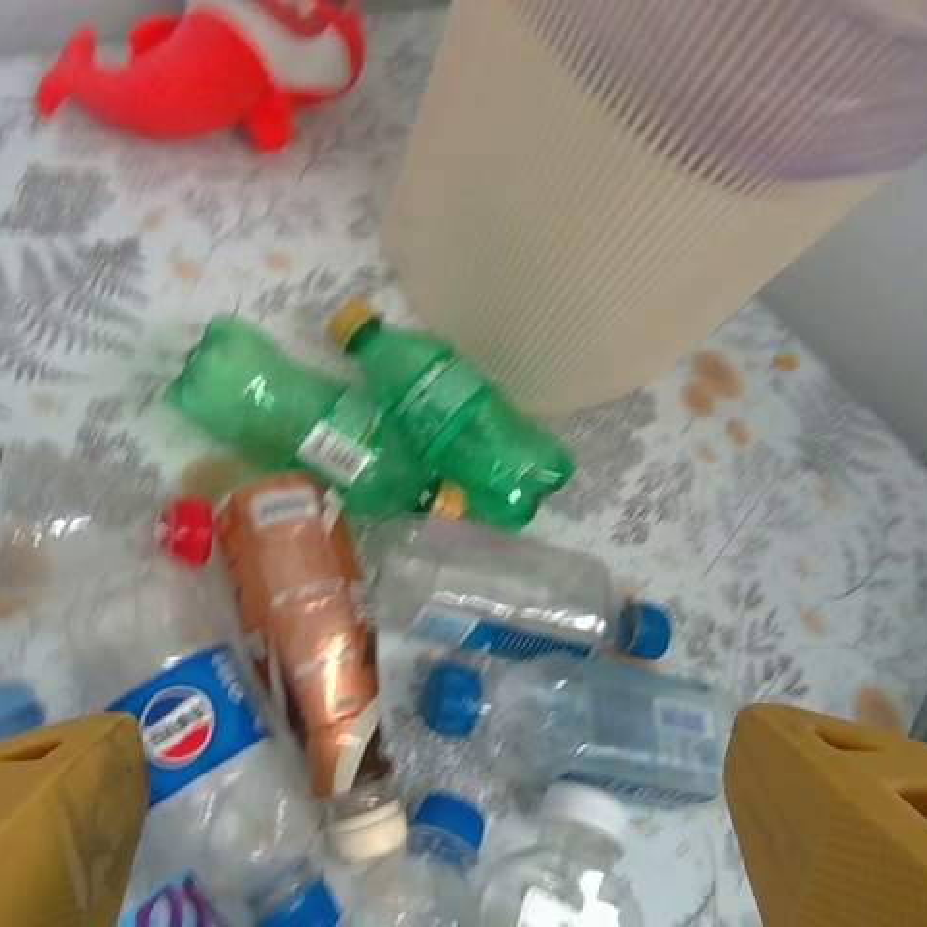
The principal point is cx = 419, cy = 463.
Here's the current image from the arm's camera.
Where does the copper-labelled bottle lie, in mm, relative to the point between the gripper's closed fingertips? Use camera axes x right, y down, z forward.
(-50, 30, 225)
